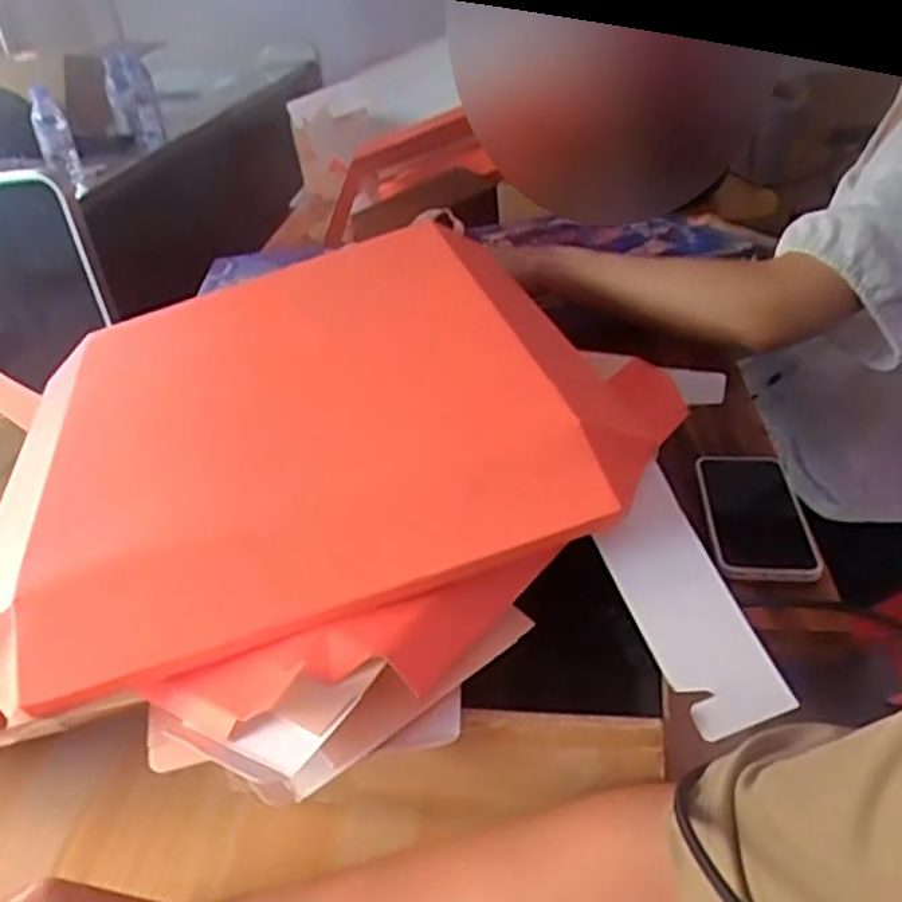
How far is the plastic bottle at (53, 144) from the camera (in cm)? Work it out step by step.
Edge pixels: (42, 86), (77, 189)
Physical size ≈ 19.7 cm
Apparent size = sqrt((77 - 42)^2 + (189 - 86)^2) = 109 px
Focal length ≈ 830 px
Depth = focal length * physical size / apparent size = 830 * 19.7 / 109 = 150.0 cm
